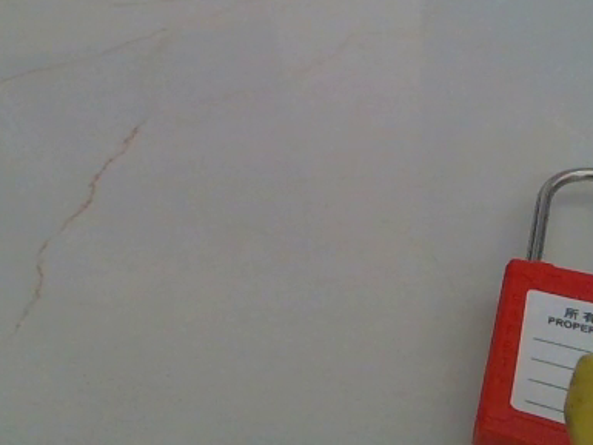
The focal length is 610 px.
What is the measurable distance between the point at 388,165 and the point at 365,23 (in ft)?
0.279

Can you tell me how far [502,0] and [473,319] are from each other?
152 mm

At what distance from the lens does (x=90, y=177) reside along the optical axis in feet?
0.750

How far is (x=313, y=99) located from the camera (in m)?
0.236

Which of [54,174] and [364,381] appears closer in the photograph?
[364,381]

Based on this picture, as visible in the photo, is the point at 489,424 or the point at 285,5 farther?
the point at 285,5

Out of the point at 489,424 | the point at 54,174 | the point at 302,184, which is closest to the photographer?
the point at 489,424

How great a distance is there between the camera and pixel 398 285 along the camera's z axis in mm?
180

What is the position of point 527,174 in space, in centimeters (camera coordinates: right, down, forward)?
(7.3, -1.5, 19.7)

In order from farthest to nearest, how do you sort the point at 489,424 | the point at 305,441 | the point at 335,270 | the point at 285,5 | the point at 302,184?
the point at 285,5 > the point at 302,184 > the point at 335,270 > the point at 305,441 > the point at 489,424

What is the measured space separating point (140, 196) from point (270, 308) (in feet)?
0.230

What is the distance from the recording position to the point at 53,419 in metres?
0.170

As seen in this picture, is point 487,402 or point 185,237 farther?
point 185,237

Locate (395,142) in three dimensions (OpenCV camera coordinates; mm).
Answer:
(34, -28, 215)

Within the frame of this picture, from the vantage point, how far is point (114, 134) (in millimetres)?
242

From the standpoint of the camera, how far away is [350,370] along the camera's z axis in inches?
6.55

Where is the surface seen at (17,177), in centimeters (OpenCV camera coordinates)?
(-11.3, -1.8, 23.6)

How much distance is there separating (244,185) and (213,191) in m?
0.011

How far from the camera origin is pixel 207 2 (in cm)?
29.4

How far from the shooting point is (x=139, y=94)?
0.840ft

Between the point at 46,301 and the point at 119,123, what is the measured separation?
0.084 metres

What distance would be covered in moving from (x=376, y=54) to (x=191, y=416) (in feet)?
0.517

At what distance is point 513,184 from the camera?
0.641ft
